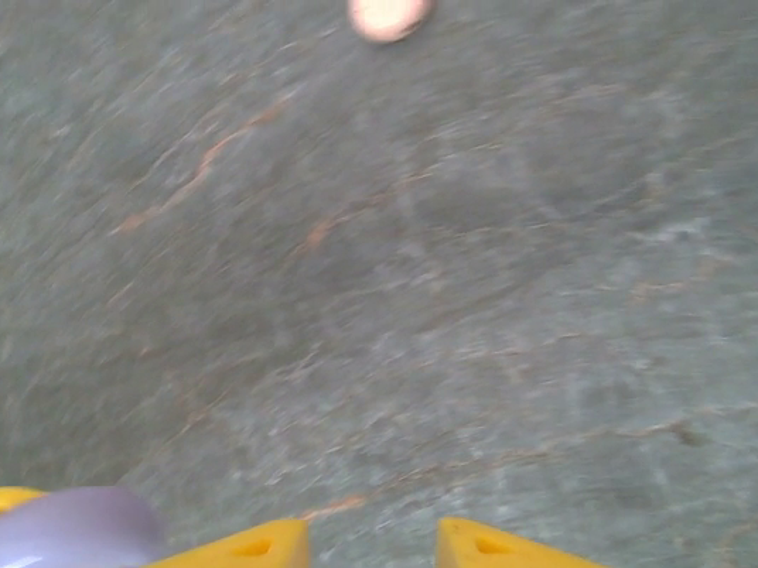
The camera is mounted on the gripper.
How far do the arm's fingertips sit from the lilac earbud, in mm?
87mm.
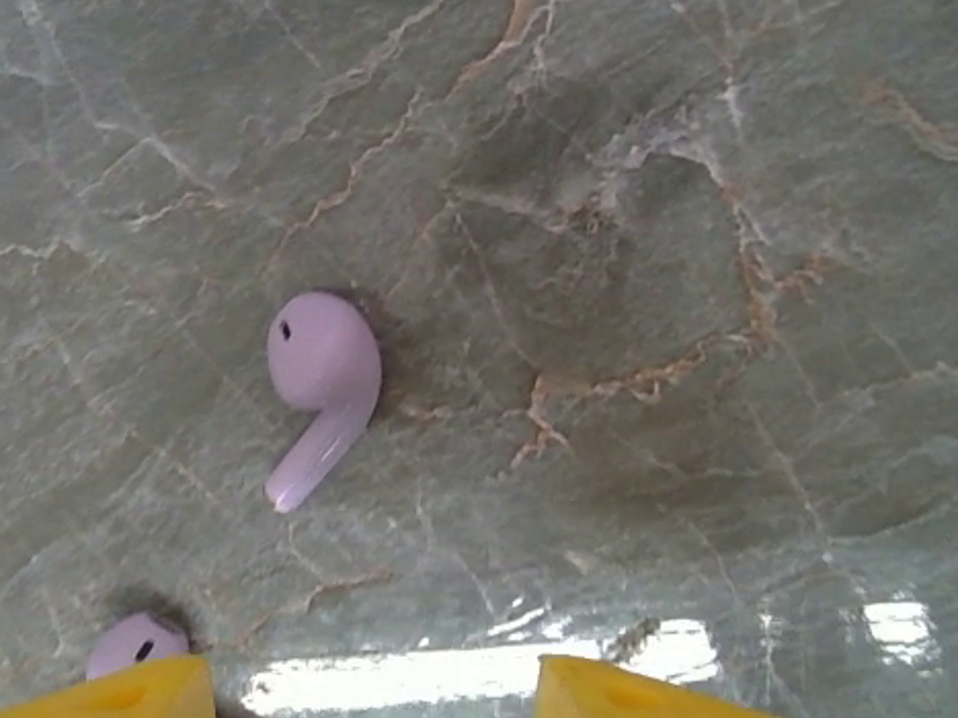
How far do the arm's fingertips sit from the lilac earbud seen at (325, 355), in mm?
42mm.
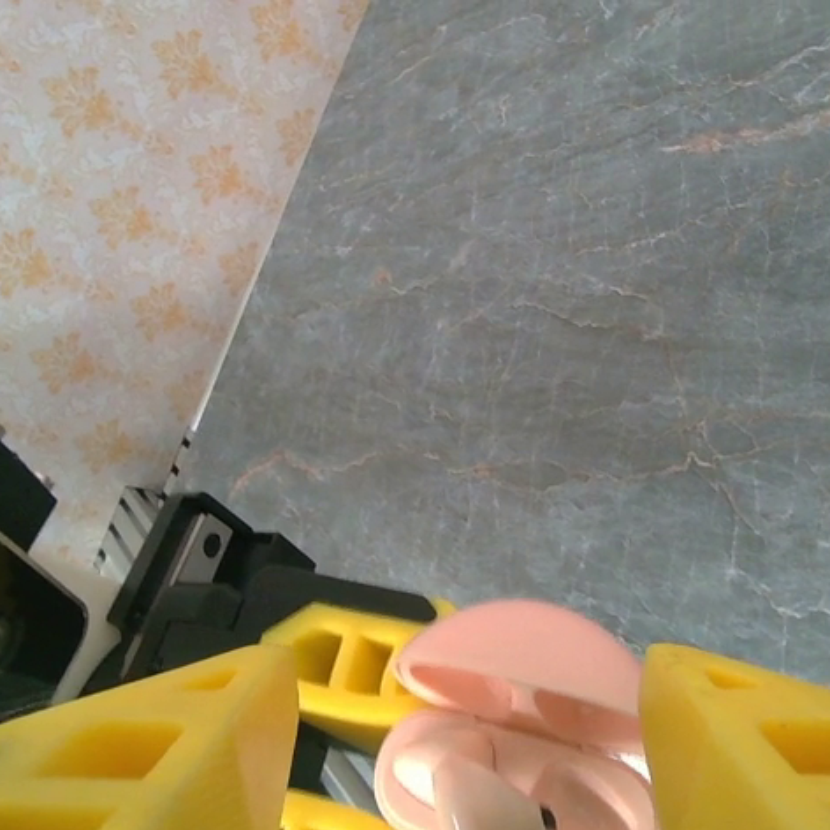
How far do the arm's fingertips sit from the lid, in mm?
16mm.
